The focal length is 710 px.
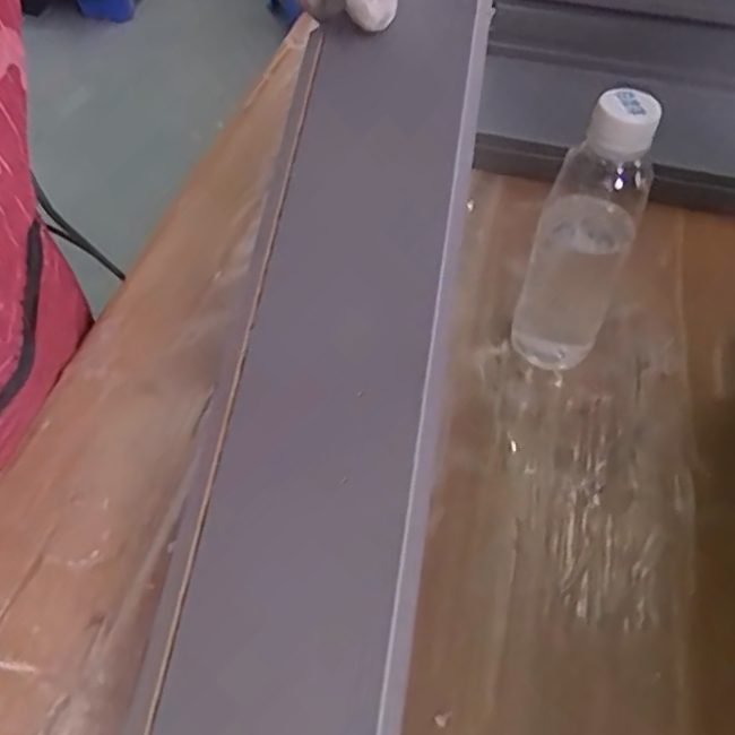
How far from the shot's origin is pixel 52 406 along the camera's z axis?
46.7 centimetres

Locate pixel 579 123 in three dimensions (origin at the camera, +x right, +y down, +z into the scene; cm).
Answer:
(20.4, -23.4, 68.2)

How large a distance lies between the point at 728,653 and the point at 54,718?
1.123 ft

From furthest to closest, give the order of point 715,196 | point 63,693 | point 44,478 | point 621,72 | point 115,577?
point 621,72
point 715,196
point 44,478
point 115,577
point 63,693

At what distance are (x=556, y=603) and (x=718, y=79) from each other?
511 mm

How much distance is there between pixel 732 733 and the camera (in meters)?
0.350

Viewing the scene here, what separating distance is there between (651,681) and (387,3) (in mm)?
388

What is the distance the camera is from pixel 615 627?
1.248ft

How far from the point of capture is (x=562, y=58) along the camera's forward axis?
695 millimetres

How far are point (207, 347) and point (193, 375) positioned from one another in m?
0.026

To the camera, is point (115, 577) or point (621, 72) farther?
point (621, 72)

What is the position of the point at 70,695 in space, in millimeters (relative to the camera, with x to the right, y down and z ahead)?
(-148, 164, 354)

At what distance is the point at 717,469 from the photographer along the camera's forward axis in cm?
43.6

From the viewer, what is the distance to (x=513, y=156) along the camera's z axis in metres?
0.637

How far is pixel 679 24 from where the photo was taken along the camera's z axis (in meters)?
0.623

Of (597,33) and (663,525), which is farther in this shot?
(597,33)

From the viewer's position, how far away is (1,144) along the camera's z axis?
26.4 centimetres

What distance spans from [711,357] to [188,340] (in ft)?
1.199

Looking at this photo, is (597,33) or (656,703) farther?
(597,33)

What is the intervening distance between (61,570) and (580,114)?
1.934ft

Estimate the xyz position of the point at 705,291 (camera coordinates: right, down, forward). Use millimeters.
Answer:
(269, -61, 566)

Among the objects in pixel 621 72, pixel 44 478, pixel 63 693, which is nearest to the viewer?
pixel 63 693

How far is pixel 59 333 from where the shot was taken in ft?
1.554
